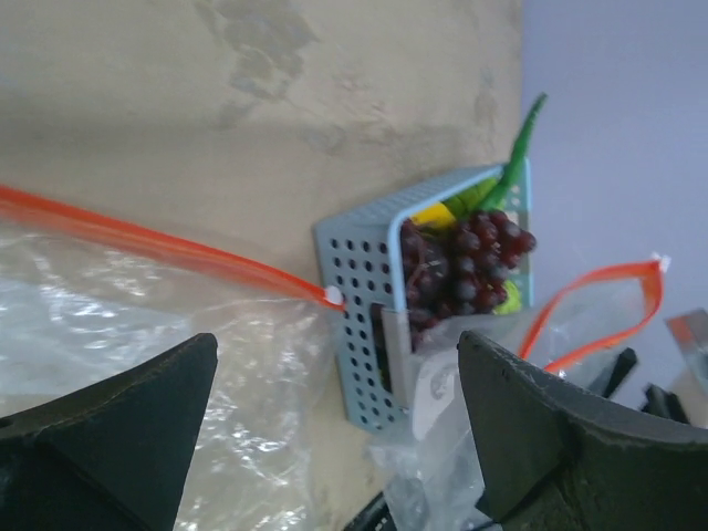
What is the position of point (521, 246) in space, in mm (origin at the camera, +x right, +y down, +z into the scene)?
(148, -21, 393)

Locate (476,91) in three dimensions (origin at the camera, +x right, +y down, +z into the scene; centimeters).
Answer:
(15.2, -23.2, 55.7)

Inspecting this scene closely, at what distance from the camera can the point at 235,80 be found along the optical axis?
272mm

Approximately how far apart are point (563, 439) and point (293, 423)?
0.970 feet

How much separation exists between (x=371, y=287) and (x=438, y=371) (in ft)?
0.253

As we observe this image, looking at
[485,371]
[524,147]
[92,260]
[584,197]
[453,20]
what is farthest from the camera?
[584,197]

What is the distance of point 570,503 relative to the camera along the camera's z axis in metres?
0.072

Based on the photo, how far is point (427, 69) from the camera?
1.497 ft

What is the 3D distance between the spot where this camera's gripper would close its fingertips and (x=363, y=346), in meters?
0.198

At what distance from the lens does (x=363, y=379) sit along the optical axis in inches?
14.08

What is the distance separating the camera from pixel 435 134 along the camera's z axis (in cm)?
48.1

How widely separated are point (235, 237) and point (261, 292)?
0.145 feet

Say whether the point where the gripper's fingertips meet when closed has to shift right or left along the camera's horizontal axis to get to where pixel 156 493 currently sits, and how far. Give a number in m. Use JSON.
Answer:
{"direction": "left", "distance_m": 0.040}

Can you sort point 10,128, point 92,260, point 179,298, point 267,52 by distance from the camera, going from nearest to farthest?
point 10,128 → point 92,260 → point 179,298 → point 267,52

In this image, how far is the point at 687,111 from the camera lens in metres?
0.603

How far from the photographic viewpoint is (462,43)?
517 mm

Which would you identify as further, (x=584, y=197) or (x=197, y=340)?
(x=584, y=197)

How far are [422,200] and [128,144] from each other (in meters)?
0.191

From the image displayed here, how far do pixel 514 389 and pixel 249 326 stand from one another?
23.0 cm

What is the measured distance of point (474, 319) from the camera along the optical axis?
347 mm

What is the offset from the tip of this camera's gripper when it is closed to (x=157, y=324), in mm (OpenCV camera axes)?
(-107, 7, 96)

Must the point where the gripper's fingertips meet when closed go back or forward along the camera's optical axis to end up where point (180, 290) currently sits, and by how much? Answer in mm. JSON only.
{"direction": "forward", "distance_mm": 106}

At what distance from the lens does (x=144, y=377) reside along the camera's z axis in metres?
0.098

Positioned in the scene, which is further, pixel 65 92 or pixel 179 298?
pixel 179 298

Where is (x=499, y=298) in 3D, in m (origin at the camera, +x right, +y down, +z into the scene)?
(0.130, 0.027, 0.400)

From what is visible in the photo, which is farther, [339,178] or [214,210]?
[339,178]

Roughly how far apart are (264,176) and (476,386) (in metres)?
0.222
